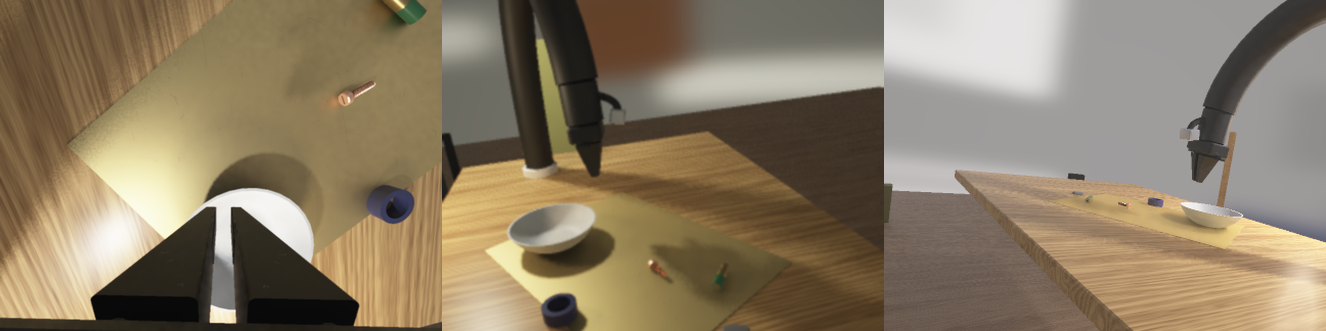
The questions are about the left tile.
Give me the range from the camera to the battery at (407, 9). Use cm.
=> 17.7 cm.
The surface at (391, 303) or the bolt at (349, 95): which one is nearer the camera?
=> The bolt at (349, 95).
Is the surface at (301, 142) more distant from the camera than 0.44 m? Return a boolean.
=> False
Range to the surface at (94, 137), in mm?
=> 183 mm.
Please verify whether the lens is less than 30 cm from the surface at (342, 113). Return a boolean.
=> True
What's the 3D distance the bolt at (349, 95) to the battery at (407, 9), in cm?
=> 10.3 cm.
